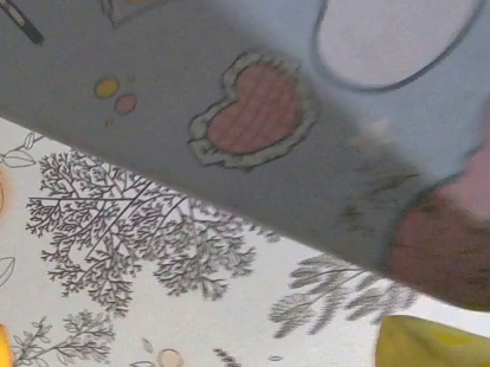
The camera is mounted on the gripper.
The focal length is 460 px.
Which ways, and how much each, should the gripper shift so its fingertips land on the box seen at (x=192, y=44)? 0.1 centimeters to the left, 5.9 centimeters up and 0.2 centimeters forward to reach the box seen at (x=192, y=44).
